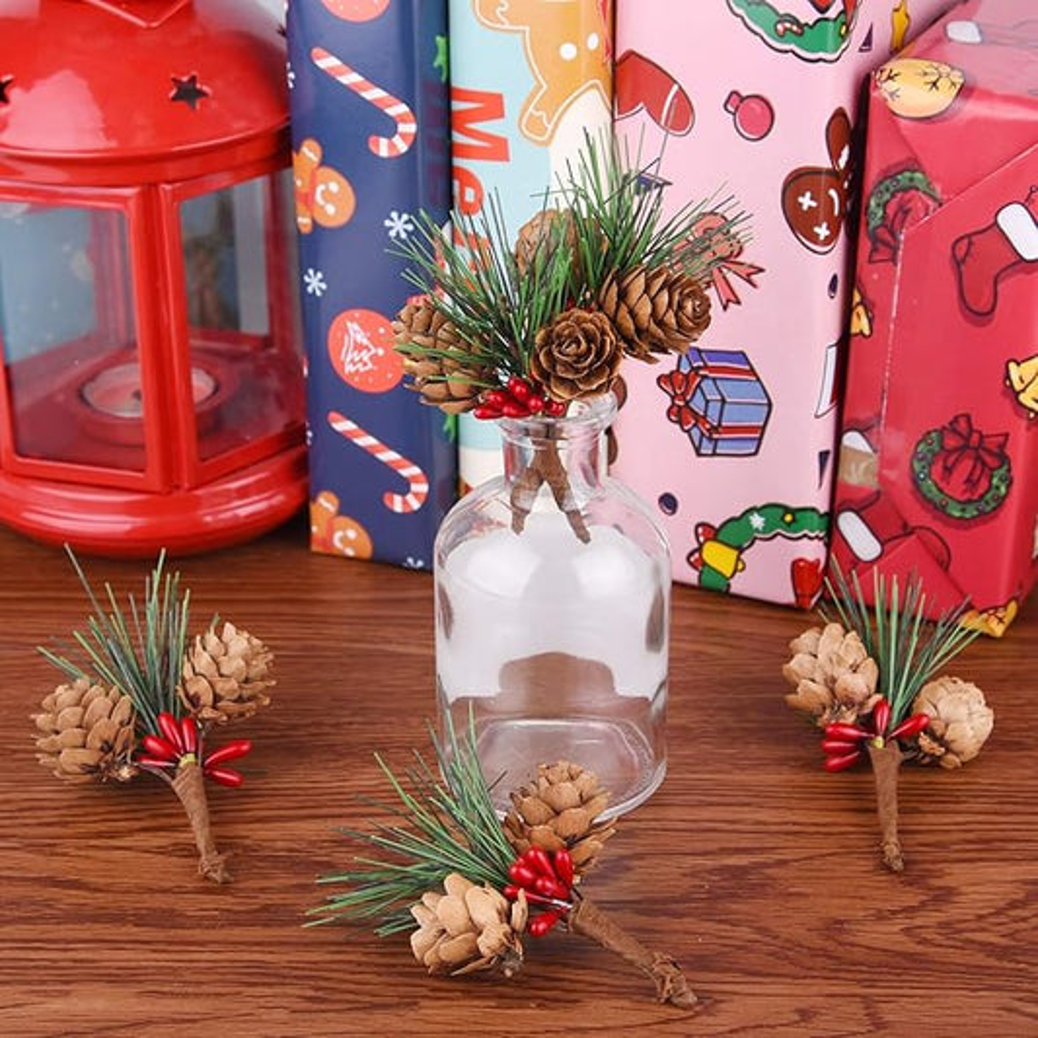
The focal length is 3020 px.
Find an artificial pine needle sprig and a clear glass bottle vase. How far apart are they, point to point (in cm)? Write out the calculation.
Artificial pine needle sprig: at (483, 867), depth ~ 78.8 cm
Clear glass bottle vase: at (556, 612), depth ~ 86.7 cm
Gap in the image plane ~ 6.7 cm
Depth gap = 86.7 - 78.8 = 7.9 cm
Total distance = sqrt(gap in the image plane**2 + depth gap**2) = sqrt(6.7**2 + 7.9**2) = 10.4 cm
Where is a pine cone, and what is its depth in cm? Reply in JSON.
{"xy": [468, 929], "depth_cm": 77.2}
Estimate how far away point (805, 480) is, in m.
0.953
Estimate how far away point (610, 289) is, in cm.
79.3
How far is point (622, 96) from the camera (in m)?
0.938
